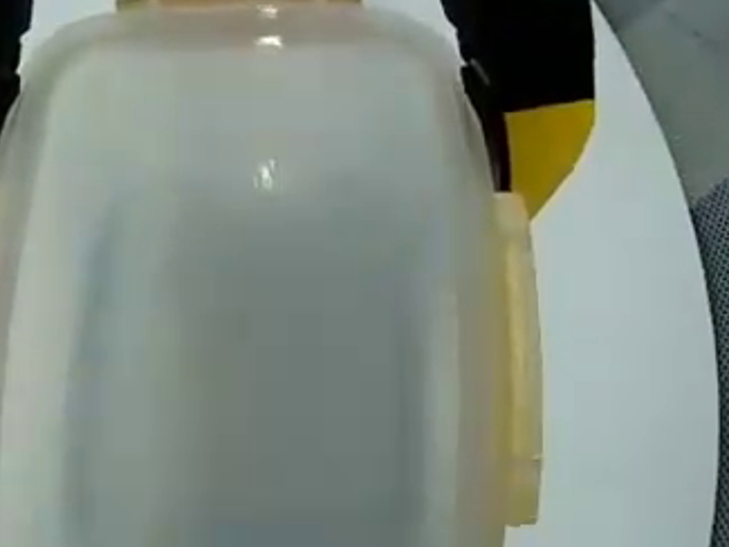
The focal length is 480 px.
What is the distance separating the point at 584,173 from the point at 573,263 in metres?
0.05

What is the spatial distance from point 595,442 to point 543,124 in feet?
0.41

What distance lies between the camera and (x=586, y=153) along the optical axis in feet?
0.66

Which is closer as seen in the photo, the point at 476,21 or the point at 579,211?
the point at 476,21

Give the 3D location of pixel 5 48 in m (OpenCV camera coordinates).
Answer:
(-0.065, -0.049, 0.066)

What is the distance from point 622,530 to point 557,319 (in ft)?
0.29

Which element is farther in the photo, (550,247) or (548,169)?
(550,247)

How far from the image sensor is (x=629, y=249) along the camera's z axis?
190 mm

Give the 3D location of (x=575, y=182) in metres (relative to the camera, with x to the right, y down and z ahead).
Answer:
(0.095, -0.042, 0.194)

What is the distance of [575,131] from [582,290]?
10.4 centimetres

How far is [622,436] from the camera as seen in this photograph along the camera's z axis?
16.3cm

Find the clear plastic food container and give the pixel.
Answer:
(229,391)

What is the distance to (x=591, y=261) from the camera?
18.3 centimetres

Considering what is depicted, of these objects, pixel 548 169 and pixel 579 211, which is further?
pixel 579 211

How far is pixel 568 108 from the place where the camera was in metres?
0.09

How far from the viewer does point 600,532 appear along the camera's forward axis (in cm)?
14.9

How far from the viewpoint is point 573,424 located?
0.524ft

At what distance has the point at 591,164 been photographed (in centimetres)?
20.0
